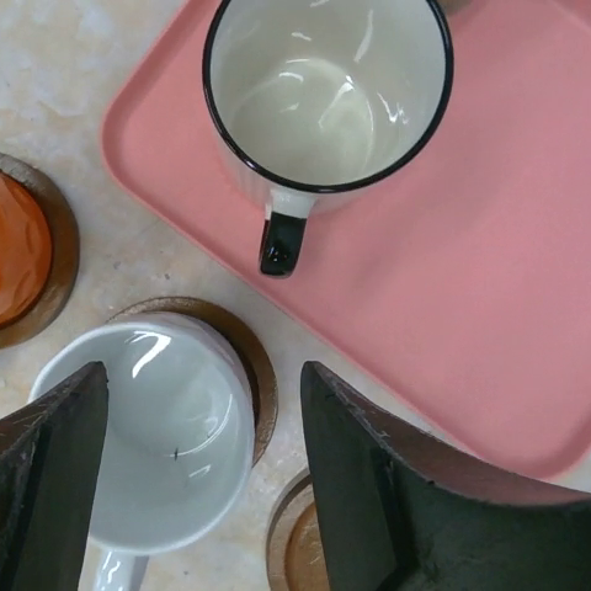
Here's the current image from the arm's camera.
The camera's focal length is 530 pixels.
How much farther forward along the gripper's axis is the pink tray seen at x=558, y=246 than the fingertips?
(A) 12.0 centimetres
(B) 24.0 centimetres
A
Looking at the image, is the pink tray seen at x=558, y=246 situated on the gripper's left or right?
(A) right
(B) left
A
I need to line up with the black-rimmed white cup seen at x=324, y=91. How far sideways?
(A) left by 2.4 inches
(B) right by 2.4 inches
B
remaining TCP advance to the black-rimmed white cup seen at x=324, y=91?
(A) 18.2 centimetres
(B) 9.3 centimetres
A
